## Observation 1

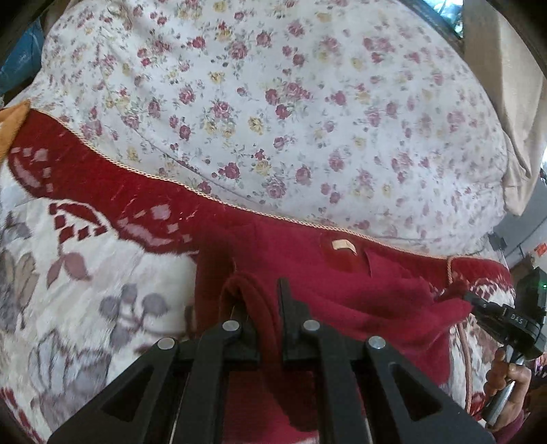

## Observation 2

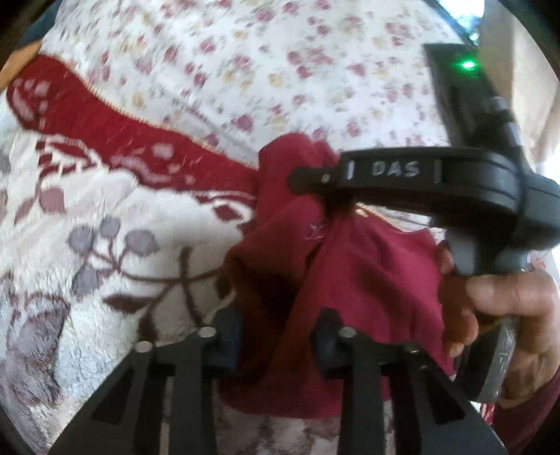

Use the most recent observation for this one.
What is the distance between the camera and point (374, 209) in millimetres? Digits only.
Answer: 361
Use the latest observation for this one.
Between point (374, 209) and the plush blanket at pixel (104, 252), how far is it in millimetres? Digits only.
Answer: 391
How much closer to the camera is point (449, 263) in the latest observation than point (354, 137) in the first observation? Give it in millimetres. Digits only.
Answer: 218
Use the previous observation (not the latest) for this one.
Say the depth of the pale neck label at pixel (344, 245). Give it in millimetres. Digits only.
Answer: 326
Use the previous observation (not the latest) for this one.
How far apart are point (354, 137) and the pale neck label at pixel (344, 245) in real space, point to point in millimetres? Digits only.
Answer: 181
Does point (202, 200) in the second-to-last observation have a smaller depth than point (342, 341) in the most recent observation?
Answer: No
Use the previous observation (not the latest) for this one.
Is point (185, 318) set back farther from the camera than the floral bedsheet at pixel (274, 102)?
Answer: No
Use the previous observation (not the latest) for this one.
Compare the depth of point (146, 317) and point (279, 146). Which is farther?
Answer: point (279, 146)
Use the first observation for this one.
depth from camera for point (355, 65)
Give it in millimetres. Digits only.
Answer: 249
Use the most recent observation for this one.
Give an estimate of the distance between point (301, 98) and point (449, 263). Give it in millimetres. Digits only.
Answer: 280
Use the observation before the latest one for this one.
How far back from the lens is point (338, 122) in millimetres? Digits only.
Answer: 292
